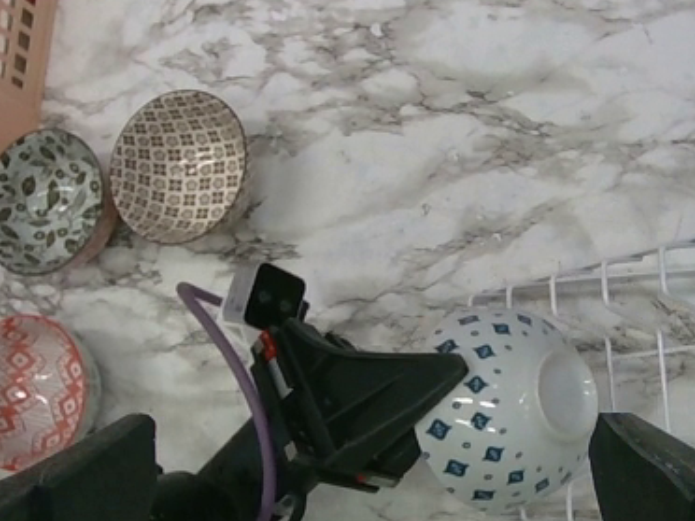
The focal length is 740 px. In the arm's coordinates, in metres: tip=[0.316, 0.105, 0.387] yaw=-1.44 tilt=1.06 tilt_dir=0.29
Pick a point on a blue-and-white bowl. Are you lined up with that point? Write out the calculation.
Blue-and-white bowl: pixel (510, 408)
Going straight down, the gripper lands at: (517, 436)
Offset right in the image ≈ -0.003 m
Offset up in the image ≈ 0.015 m
Image right, in the arm's axes = (cos(yaw), sin(yaw)) = (cos(-1.44), sin(-1.44)) = (0.130, -0.991)
Image up, in the arm's axes = (-sin(yaw), cos(yaw)) = (0.991, 0.130)
Move = offset right × image right + offset up × image up = -0.003 × (0.130, -0.991) + 0.015 × (0.991, 0.130) = (0.014, 0.005) m
New position = tip + move = (0.316, 0.105) + (0.014, 0.005) = (0.330, 0.110) m
Length of the move = √(0.014² + 0.005²) = 0.015 m
Lined up (within 0.02 m)? 0.015 < 0.02, so yes
